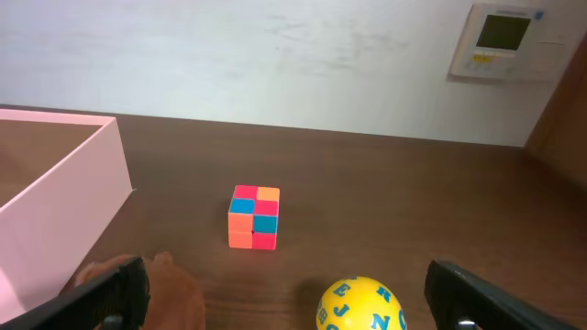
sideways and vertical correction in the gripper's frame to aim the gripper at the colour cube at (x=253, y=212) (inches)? The alignment correction needed for the colour cube at (x=253, y=212) in the gripper's own frame is 1.6 inches left and 4.0 inches down.
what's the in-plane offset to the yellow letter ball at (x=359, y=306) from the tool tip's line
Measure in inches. The move is 1.9 inches right and 4.1 inches down.
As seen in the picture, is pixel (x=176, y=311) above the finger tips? No.
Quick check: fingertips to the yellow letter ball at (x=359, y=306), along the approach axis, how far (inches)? Around 2.9 inches forward.
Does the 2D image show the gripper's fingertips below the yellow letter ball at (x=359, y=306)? No.
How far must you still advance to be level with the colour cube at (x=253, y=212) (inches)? Something like 7.3 inches.
